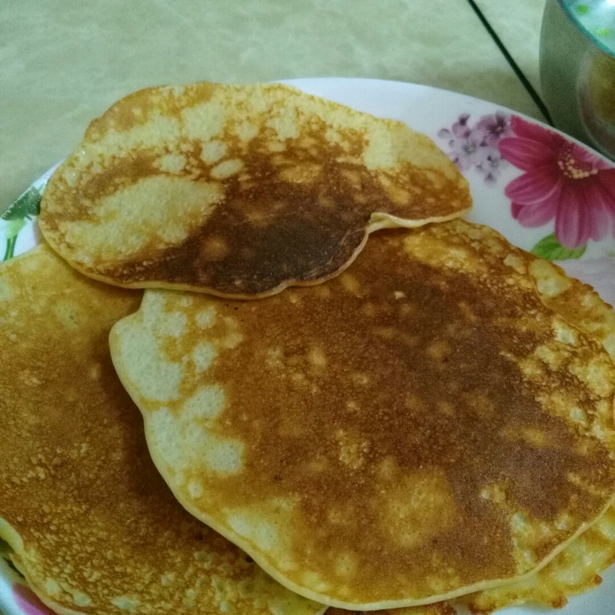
### Give me a length estimate for the pancake at [238, 191]. No need to be exact. Reply in plain English.
Probably 0.14 meters.

### How far does the pancake at [238, 191] lie from the point of view of this shot? No need to be exact. Reply in plain English.
The pancake at [238, 191] sits about 0.31 meters away.

